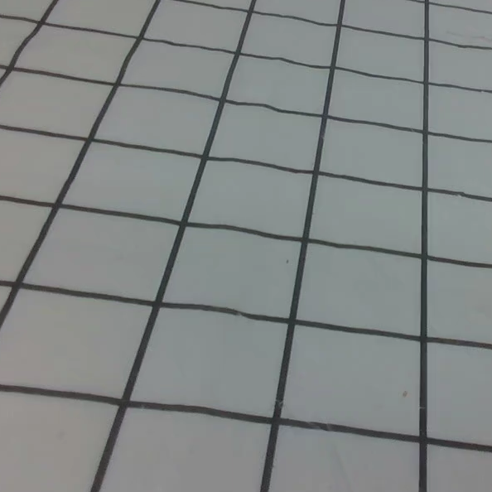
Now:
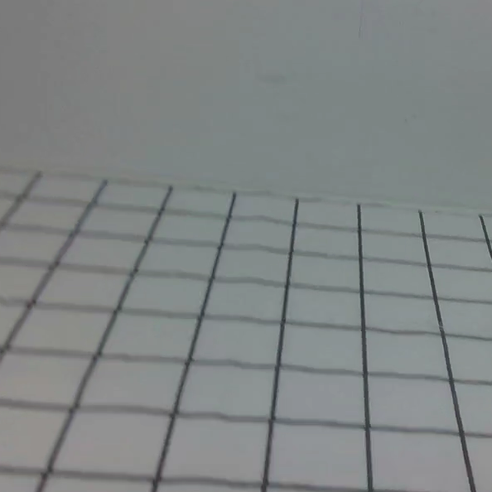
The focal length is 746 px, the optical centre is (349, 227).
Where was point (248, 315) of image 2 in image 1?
[302, 17]
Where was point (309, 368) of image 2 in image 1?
[367, 74]
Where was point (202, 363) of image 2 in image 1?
[252, 59]
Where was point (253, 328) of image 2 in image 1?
[308, 29]
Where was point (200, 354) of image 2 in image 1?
[251, 50]
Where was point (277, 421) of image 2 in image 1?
[332, 121]
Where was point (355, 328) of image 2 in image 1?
[418, 38]
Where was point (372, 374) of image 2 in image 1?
[434, 86]
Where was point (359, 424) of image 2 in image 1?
[418, 132]
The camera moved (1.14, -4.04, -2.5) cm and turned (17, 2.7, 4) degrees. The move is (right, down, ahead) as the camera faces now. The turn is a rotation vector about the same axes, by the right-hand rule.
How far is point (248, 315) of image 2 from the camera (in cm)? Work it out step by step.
Match in image 1: (302, 17)
Lens distortion: small
Corrected for the turn = (302, 17) rotated by (-17, -2.7, -4) degrees = (262, 248)
Shift in y = 248 − 315 = -67 px
Pixels from centre = 248 − 227 = 21 px
Depth = (focal length × move down − pixels from centre × move ahead) ÷ shift = (746 × (-4.04) − 21 × (-2.5)) ÷ (-67) = (-3013.84 − (-52.5)) ÷ (-67) = -2961.34 ÷ (-67) = 44.2 cm
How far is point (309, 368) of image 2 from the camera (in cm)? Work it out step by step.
Match in image 1: (367, 74)
Lens distortion: small
Corrected for the turn = (367, 74) rotated by (-17, -2.7, -4) degrees = (329, 298)
Shift in y = 298 − 368 = -70 px
Pixels from centre = 298 − 227 = 71 px
Depth = (focal length × move down − pixels from centre × move ahead) ÷ shift = (746 × (-4.04) − 71 × (-2.5)) ÷ (-70) = (-3013.84 − (-177.5)) ÷ (-70) = -2836.34 ÷ (-70) = 40.5 cm
